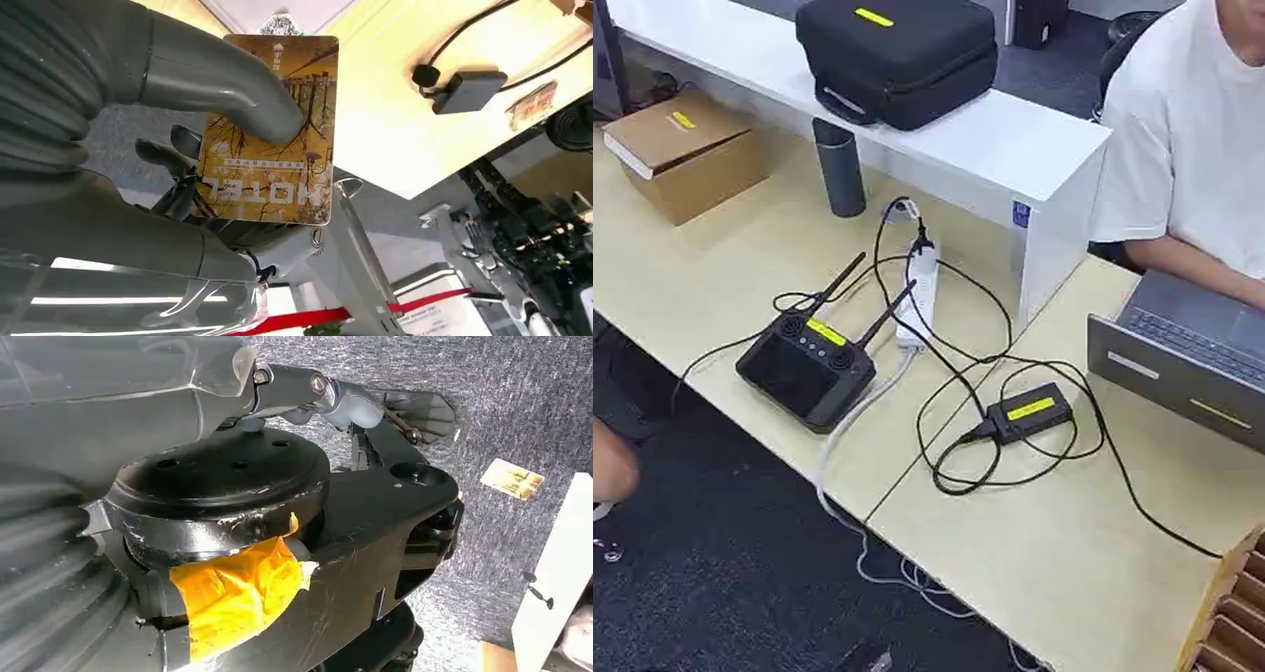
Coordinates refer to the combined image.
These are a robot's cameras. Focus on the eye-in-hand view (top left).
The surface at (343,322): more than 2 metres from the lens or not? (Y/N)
N.
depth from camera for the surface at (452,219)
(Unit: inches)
132.3 inches.
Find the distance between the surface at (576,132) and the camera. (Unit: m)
1.932 metres.
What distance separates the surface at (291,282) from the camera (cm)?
400.0 centimetres.
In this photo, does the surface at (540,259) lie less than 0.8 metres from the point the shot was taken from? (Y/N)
N.
